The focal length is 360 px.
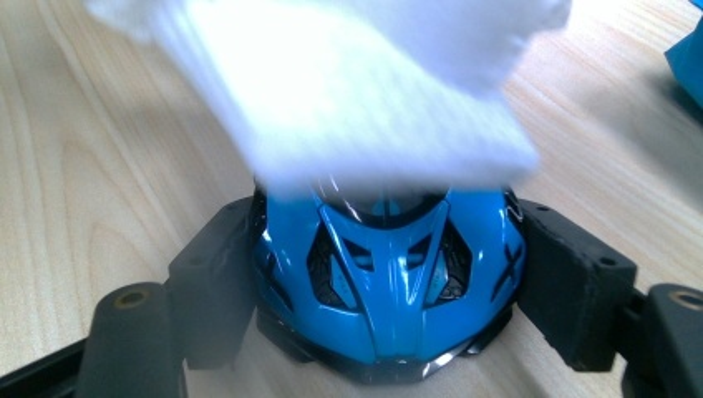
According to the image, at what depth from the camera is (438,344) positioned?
0.07 meters

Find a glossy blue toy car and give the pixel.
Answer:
[387, 274]

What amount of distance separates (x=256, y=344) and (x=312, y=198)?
45 millimetres

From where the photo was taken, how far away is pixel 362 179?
0.08 m

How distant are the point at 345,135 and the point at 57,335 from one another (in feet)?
0.31

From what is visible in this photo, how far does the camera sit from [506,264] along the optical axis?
7.4 centimetres

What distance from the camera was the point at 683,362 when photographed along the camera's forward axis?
4.5 centimetres

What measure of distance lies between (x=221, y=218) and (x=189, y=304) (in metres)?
0.02

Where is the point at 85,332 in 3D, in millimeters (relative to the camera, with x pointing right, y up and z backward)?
(-72, -36, -96)

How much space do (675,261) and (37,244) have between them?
0.19 m

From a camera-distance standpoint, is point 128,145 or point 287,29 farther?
point 128,145

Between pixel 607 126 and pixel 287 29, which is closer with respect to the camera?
pixel 287 29

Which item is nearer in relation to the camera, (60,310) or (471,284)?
(471,284)

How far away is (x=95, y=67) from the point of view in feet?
0.50

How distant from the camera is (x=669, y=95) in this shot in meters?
0.14

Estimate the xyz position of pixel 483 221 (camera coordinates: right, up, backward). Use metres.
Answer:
(0.028, -0.005, -0.077)

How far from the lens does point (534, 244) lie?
0.251ft

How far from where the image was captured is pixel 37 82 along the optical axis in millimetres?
147
